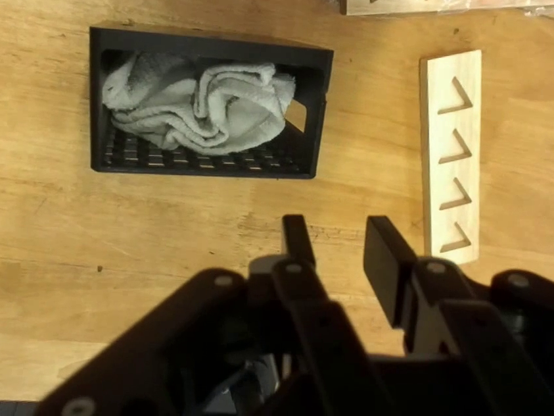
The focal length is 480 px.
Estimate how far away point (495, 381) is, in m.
0.079
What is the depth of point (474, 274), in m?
0.527
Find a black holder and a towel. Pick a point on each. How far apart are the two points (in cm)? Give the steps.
Black holder: at (285, 158), depth: about 32.2 cm
Towel: at (215, 115), depth: about 30.1 cm
Difference across the image: about 5.2 cm
Depth difference = 32.2 - 30.1 = 2.1 cm
Straight-line distance = sqrt(difference across the image^2 + depth difference^2) = sqrt(5.2^2 + 2.1^2) = 5.6 cm
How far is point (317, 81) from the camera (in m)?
0.283
